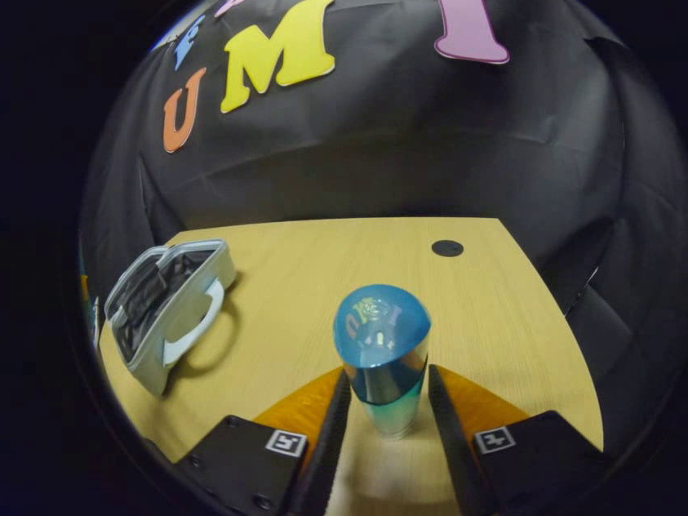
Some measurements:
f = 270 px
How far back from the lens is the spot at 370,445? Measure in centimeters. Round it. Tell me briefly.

The spot at 370,445 sits about 14 cm away.

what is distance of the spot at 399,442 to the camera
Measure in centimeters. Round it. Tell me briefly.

14 cm.

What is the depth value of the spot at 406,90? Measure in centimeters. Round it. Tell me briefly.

Depth: 36 cm.

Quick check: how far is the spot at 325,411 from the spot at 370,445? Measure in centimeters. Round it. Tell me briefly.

About 10 cm apart.

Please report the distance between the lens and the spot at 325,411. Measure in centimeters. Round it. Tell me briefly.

Roughly 10 cm.

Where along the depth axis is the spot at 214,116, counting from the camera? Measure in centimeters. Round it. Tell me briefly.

Around 53 cm.

